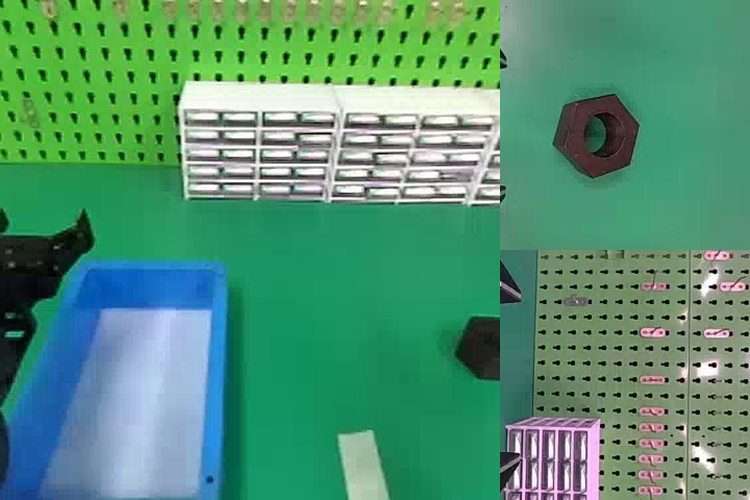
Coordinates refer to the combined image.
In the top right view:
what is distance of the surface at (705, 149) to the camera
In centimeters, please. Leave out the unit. 40.2
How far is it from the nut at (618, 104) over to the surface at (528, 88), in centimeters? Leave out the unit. 10.9
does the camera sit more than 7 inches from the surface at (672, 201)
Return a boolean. True
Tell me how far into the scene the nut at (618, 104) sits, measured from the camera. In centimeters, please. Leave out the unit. 26.0
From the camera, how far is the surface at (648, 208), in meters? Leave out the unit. 0.343
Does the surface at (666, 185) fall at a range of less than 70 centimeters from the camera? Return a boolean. True
